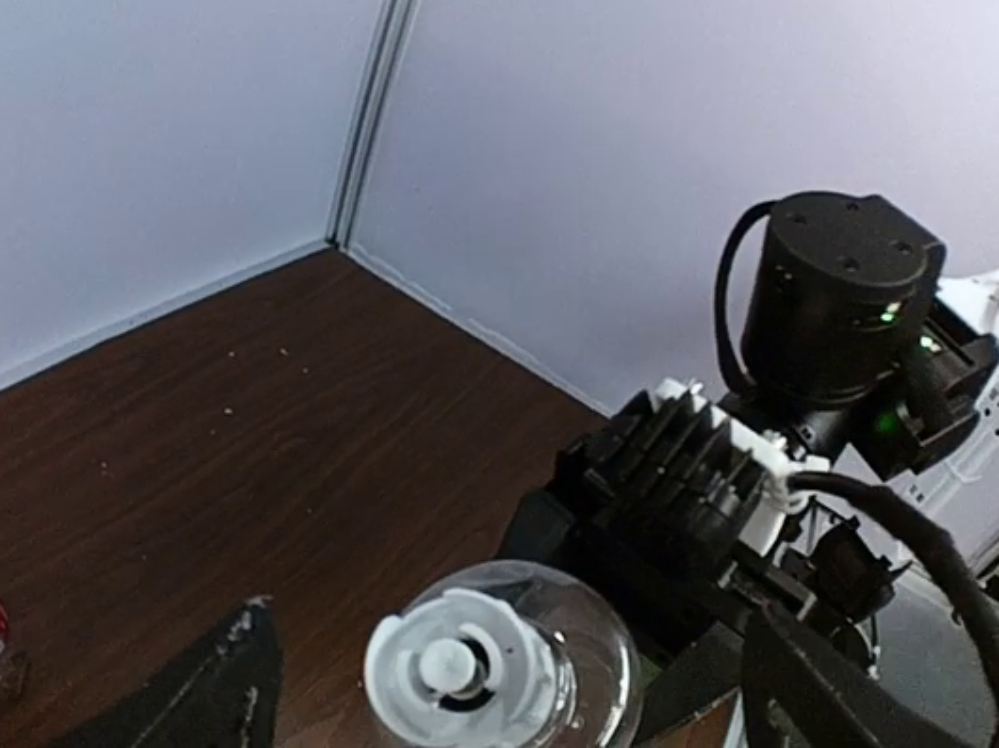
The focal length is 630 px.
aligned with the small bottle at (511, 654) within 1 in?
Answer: Yes
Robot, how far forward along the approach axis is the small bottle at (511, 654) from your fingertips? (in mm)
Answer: 6 mm
